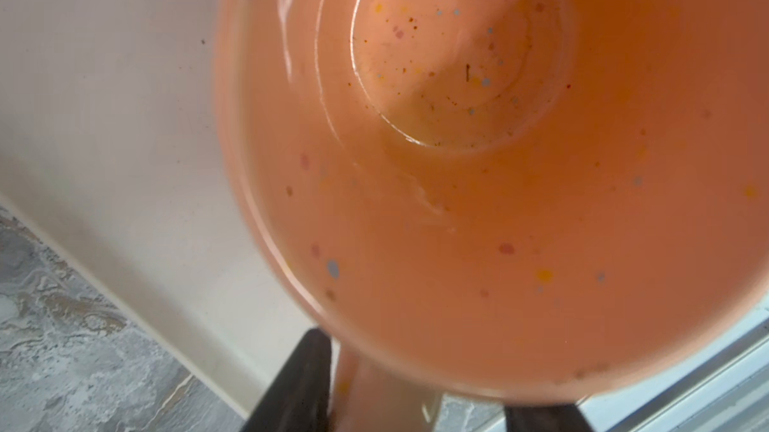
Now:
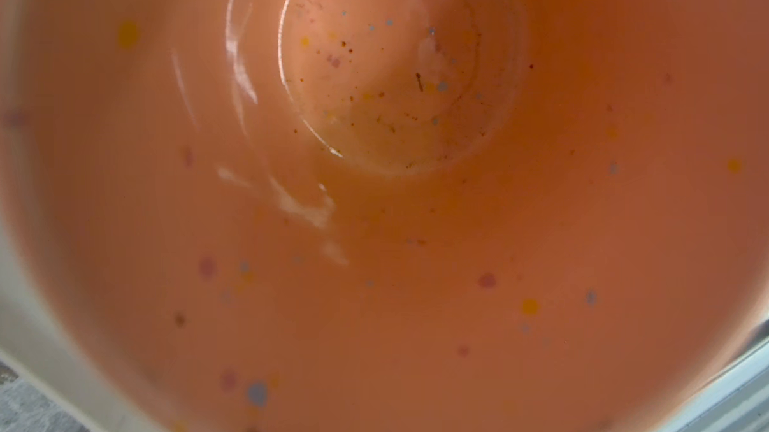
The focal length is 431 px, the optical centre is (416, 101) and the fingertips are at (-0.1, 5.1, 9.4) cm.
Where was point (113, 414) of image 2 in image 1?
[207, 356]
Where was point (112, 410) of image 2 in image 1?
[207, 351]
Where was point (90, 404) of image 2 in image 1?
[187, 347]
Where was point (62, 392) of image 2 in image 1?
[165, 336]
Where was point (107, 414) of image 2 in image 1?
[202, 356]
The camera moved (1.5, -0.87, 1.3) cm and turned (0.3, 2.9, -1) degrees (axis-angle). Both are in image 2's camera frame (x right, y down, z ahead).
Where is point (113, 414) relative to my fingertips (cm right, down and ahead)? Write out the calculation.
Same point in image 1: (207, 356)
Lens distortion: small
Without the rotation = (207, 356) rotated by (-0.3, -2.9, 1) degrees = (174, 362)
Shift in x = 174 − 113 = 61 px
Pixels from centre = 174 − 416 = -242 px
Depth = (focal length × move right − pixels from centre × move ahead) / shift = (431 × 1.5 − (-242) × 1.3) / 61 = (646.5 − (-314.6)) / 61 = 961.1 / 61 = 15.8 cm
Right of the camera ≈ -11.2 cm
Down from the camera ≈ 10.8 cm
Offset = (right, down, depth) − fingertips = (-11.2, 10.8, 15.8) − (-0.1, 5.1, 9.4) = (-11.1, 5.7, 6.4) cm
If I closed now, would that point be between the fingertips? no
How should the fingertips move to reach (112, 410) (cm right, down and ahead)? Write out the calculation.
Same point in image 1: (207, 351)
Lens distortion: small
Without the rotation = (207, 351) rotated by (-0.3, -2.9, 1) degrees = (174, 357)
Shift in x = 174 − 112 = 62 px
Pixels from centre = 174 − 416 = -242 px
Depth = (focal length × move right − pixels from centre × move ahead) / shift = (431 × 1.5 − (-242) × 1.3) / 62 = (646.5 − (-314.6)) / 62 = 961.1 / 62 = 15.5 cm
Right of the camera ≈ -11.0 cm
Down from the camera ≈ 10.4 cm
Offset = (right, down, depth) − fingertips = (-11.0, 10.4, 15.5) − (-0.1, 5.1, 9.4) = (-10.9, 5.3, 6.1) cm
If I closed now, would that point be between the fingertips? no
